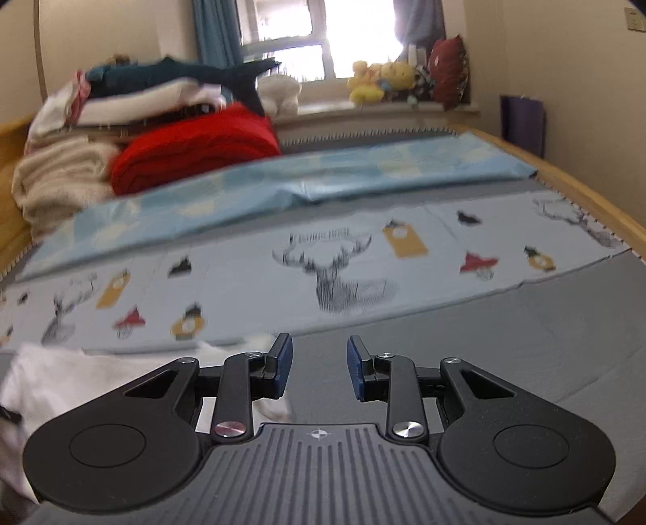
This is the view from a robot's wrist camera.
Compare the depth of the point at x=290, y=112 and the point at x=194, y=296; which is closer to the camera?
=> the point at x=194, y=296
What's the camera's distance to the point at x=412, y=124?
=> 129 cm
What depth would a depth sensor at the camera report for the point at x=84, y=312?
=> 49 cm
